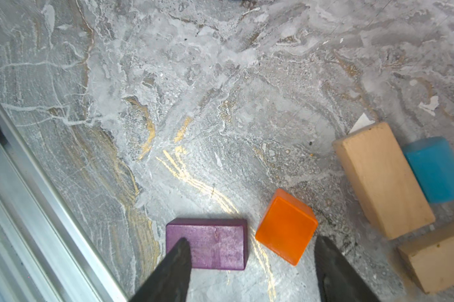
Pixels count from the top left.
If the camera pans steadily, which direction, left or right, keeps the blue cylinder at <436, 170> in view the longest?
right
Which way, right or left, should you tell someone standing behind the camera and facing the same way to turn so the blue cylinder at <436, 170> is straight ahead?
right
